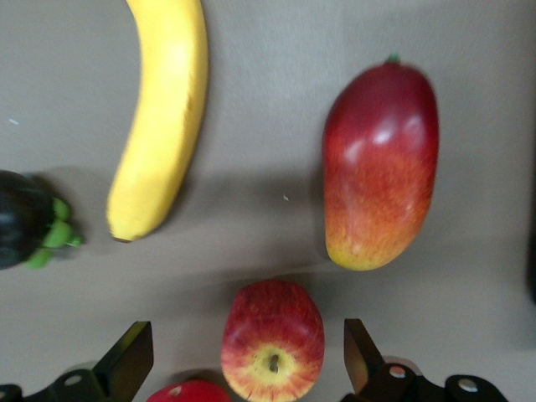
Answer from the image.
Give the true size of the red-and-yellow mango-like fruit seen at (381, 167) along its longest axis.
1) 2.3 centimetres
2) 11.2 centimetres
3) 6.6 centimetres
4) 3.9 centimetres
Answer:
2
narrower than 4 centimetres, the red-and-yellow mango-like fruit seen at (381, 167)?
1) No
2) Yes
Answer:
1
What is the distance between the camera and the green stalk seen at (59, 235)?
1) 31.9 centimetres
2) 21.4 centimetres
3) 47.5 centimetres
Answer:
2
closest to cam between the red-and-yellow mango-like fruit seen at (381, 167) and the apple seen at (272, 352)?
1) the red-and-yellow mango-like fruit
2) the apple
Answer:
1
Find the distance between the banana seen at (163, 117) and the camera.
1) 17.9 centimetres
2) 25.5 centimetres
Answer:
1
